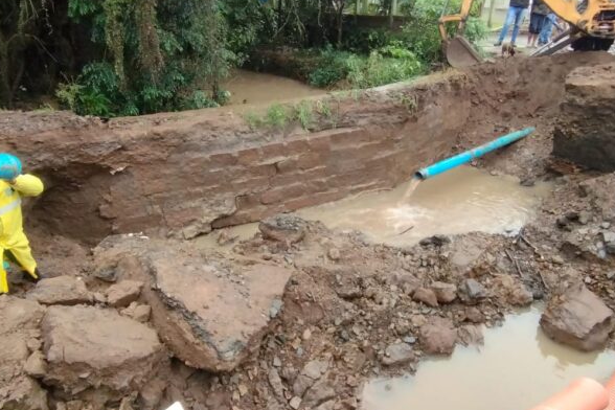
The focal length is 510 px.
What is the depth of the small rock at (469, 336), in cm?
416.4
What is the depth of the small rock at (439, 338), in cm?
397.1
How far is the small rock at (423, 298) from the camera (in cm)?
426.6
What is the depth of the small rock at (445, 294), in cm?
432.8
